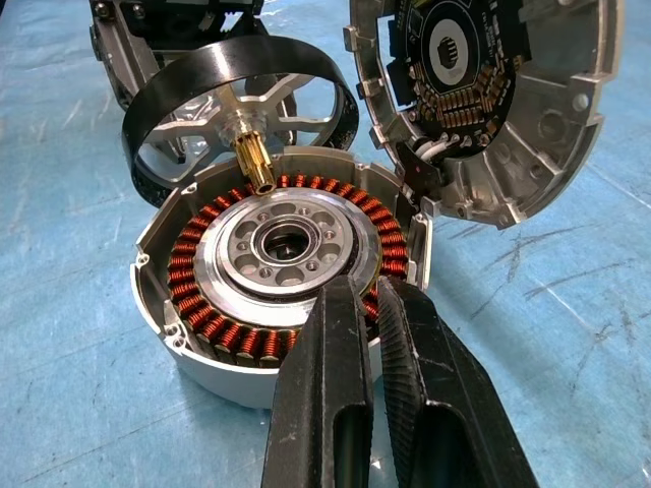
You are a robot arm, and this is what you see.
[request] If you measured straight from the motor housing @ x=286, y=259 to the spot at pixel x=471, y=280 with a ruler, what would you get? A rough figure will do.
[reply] Around 7cm, point to point.
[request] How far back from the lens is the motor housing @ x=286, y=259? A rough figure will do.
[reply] 13cm or so.
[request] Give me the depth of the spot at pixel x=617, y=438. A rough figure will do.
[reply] Around 11cm.
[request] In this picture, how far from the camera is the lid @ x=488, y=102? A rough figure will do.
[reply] Depth: 10cm.
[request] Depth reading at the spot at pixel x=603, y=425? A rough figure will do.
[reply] The camera is 12cm from the spot at pixel x=603, y=425.
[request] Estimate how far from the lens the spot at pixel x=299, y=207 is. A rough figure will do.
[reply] It's about 14cm away.
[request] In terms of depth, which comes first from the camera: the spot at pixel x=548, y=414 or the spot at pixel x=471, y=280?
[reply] I'd say the spot at pixel x=548, y=414.
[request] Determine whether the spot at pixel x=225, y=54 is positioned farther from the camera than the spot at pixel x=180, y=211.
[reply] Nope.
